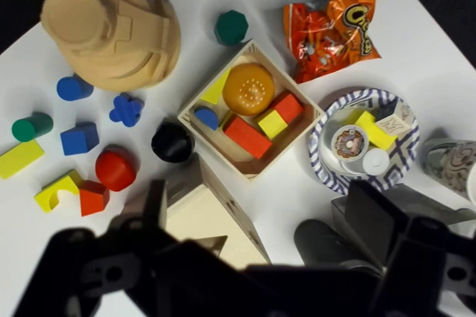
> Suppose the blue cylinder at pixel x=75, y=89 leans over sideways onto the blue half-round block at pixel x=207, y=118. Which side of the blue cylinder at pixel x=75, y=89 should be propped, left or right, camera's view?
right
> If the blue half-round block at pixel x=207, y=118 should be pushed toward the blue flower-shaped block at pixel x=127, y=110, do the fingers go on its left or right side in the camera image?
right
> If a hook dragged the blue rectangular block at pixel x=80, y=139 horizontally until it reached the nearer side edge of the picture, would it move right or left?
left
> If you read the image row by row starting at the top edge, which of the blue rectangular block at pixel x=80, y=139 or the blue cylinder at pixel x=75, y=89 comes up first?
the blue cylinder
